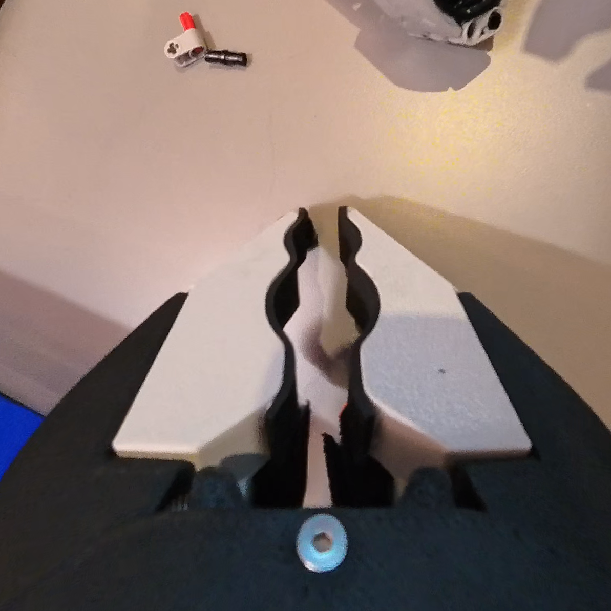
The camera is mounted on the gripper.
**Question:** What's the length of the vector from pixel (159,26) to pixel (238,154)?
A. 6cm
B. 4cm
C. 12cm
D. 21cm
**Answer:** A.

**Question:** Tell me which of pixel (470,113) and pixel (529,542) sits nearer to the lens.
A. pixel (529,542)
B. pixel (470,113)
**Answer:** A.

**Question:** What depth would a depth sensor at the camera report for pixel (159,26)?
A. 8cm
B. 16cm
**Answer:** B.

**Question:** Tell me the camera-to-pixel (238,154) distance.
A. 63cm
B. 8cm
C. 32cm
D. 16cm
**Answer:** D.

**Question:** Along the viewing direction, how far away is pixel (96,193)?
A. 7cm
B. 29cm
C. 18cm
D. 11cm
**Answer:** C.

